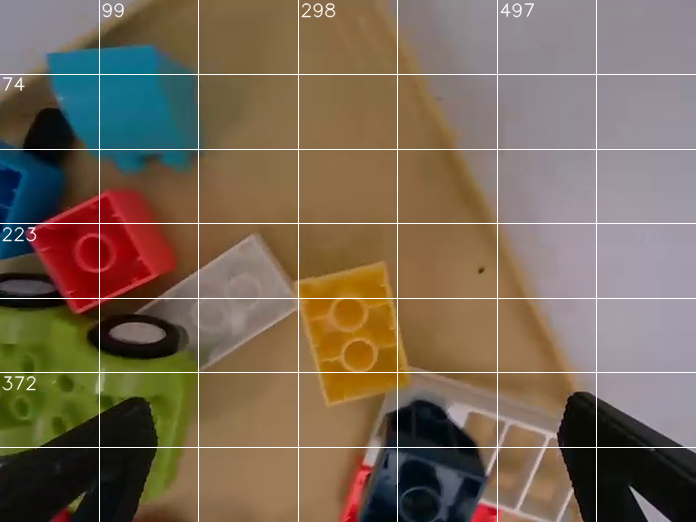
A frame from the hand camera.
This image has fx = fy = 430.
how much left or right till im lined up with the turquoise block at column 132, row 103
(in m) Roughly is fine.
left: 0.07
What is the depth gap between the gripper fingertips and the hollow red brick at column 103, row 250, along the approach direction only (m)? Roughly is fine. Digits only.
0.06
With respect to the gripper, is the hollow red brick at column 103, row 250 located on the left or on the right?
left
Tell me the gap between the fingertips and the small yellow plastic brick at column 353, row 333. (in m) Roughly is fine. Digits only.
0.05
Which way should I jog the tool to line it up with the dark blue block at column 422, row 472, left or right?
right
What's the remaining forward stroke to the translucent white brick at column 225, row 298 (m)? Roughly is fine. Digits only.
0.07
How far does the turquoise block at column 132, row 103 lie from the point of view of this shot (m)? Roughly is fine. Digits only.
0.13
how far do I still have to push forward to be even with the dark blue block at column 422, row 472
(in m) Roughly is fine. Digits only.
0.02
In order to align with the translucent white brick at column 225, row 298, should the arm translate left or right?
left
